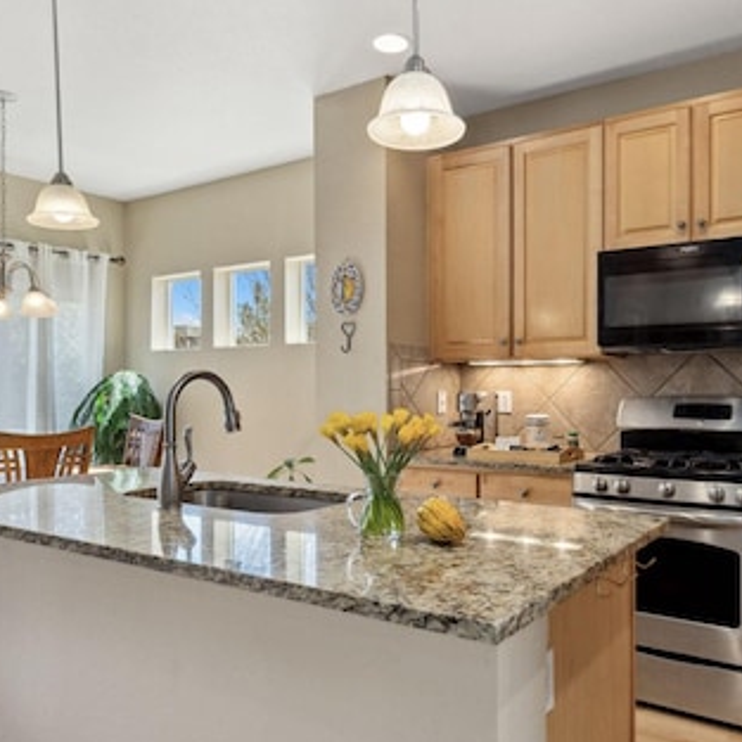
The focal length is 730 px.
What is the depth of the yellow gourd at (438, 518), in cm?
140.4
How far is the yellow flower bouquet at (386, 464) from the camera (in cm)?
148.5
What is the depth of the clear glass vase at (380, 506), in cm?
150.4
